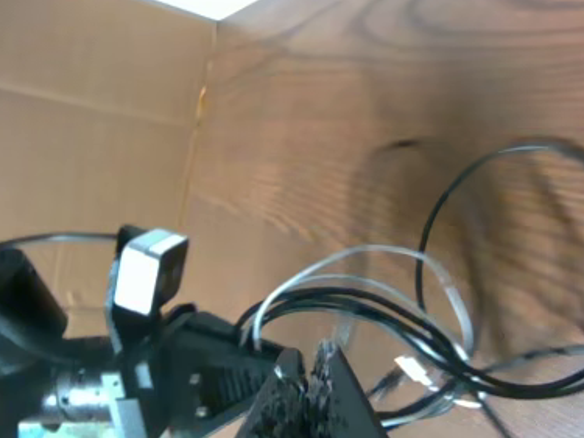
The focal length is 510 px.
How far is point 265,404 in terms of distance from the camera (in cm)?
7.1

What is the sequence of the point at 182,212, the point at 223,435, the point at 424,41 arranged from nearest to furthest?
the point at 424,41
the point at 223,435
the point at 182,212

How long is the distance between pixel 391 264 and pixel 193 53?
713 mm

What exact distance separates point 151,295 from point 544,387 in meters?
0.25

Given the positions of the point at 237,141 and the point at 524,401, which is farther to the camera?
the point at 237,141

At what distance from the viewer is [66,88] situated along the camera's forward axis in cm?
90.7

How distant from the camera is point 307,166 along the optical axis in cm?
62.1

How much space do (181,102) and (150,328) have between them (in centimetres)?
77.3

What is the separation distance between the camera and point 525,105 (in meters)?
0.36

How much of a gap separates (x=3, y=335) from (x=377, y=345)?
30.6cm

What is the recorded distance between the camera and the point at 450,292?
0.40m

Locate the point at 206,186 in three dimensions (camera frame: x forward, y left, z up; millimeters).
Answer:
(934, 158, 61)

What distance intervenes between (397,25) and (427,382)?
1.104 feet

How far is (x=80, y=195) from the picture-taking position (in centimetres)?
95.1

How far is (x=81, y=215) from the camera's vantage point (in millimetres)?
960

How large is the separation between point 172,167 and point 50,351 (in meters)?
0.73

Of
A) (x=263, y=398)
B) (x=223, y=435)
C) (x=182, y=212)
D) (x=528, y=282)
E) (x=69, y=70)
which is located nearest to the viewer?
(x=263, y=398)

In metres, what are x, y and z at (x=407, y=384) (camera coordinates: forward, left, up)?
(0.433, -0.098, -0.140)

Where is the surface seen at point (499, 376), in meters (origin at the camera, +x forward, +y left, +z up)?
(0.355, -0.145, -0.110)

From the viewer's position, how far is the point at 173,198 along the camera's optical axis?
103.6 centimetres

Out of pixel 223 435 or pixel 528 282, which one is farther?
pixel 223 435

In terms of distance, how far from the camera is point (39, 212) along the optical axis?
36.35 inches
